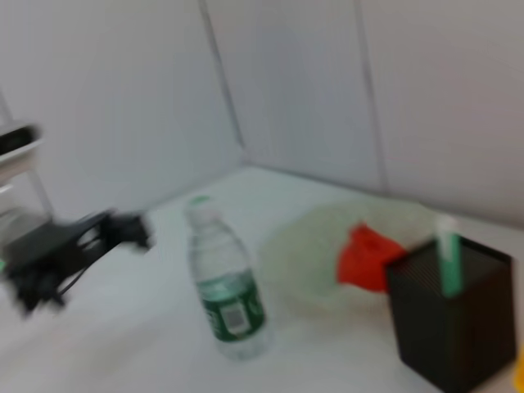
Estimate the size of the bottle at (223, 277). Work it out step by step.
Physical size ~ 17.8 cm
Endpoints: (197, 197), (250, 357)
Size in pixels = sqrt((250 - 197)**2 + (357 - 197)**2) = 169 px
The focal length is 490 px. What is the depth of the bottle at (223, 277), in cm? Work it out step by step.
Distance from the camera = focal length * physical size / size in pixels = 490 * 17.8 / 169 = 51.6 cm
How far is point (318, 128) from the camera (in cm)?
85.8
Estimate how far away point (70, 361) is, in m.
0.604
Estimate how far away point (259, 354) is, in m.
0.520
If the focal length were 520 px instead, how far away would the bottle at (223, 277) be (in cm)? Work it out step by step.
Distance from the camera = focal length * physical size / size in pixels = 520 * 17.8 / 169 = 54.8 cm
